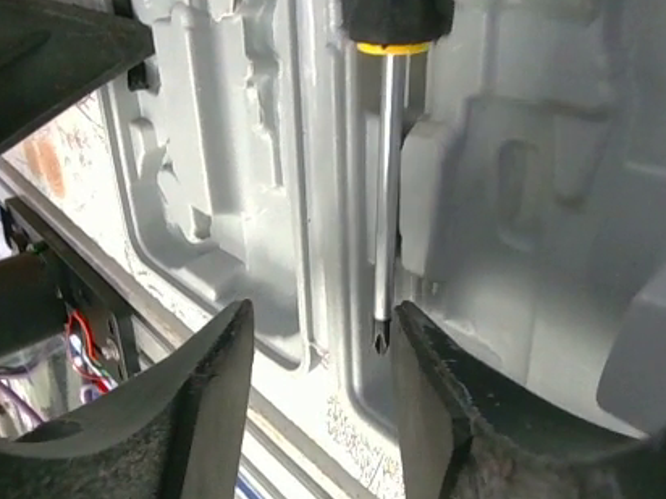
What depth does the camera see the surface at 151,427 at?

77 millimetres

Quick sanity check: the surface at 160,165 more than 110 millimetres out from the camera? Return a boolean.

true

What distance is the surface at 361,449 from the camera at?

222 millimetres

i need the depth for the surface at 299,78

144 millimetres

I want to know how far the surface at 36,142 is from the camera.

405 millimetres

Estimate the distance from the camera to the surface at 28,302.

404 millimetres

